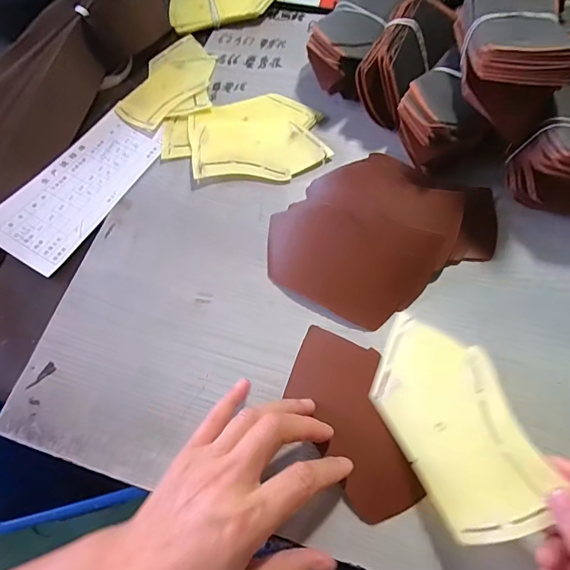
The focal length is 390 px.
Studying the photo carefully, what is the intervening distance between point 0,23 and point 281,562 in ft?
2.199

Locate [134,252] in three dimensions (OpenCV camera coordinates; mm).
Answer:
(-141, -31, 370)

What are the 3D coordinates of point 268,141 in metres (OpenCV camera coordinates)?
(-0.017, -0.149, 0.409)

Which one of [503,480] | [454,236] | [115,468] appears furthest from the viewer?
[454,236]

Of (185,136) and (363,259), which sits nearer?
(363,259)

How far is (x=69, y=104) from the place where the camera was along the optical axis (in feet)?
1.409

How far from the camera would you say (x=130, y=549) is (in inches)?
8.96

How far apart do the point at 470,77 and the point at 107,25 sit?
0.398m

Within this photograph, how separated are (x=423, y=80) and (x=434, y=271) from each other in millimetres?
182

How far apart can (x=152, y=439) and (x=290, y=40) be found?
476 mm

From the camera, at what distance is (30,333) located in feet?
1.117

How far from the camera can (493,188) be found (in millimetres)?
383

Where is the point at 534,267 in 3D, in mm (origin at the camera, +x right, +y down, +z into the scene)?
(222, -16, 351)

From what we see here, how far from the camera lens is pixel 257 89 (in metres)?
0.459

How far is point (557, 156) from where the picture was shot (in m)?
0.324

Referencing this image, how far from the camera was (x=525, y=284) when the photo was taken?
34.2 centimetres

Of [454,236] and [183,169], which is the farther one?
[183,169]

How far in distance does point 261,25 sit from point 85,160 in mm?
287

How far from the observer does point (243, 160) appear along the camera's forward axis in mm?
400

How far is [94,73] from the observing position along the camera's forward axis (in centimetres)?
45.0

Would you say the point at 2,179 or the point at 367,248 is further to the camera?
the point at 2,179

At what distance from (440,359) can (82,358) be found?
28.7 cm

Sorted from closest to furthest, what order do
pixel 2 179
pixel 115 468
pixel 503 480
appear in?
1. pixel 503 480
2. pixel 115 468
3. pixel 2 179
